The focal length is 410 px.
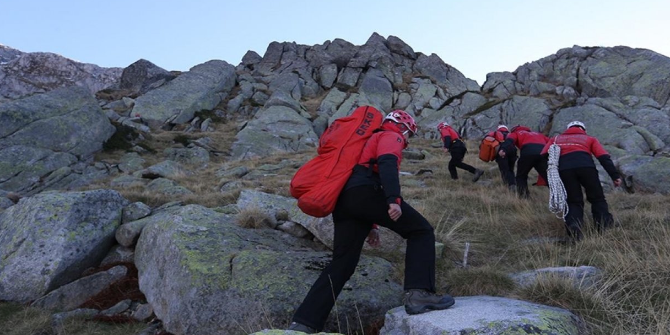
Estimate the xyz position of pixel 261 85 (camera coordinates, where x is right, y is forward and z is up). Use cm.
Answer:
(-869, 4836, 972)

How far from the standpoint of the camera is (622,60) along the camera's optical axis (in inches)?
1310

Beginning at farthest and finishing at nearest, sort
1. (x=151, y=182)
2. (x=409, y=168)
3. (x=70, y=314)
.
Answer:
(x=409, y=168), (x=151, y=182), (x=70, y=314)

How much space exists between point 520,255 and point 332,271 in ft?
11.9

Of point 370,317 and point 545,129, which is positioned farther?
point 545,129

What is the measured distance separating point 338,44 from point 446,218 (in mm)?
53556

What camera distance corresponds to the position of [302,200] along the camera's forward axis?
13.4 ft

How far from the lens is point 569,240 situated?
6.78 m

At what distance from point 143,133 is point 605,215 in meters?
27.1

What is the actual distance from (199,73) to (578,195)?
42619 mm

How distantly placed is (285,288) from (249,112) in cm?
3705

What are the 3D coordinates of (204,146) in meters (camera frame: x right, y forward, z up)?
(-8.67, 27.19, 1.41)

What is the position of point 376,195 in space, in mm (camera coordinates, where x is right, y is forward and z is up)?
(424, 4190, -290)

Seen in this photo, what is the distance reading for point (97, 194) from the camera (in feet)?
28.2

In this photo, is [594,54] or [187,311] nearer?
[187,311]

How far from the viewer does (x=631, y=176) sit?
1283 cm

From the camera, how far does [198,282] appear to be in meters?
5.32

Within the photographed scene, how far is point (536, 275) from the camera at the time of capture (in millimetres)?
4716

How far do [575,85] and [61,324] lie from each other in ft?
127

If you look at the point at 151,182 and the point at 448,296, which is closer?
the point at 448,296

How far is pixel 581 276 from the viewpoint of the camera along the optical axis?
4618mm

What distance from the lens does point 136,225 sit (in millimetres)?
8102

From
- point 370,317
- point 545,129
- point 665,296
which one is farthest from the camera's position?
point 545,129
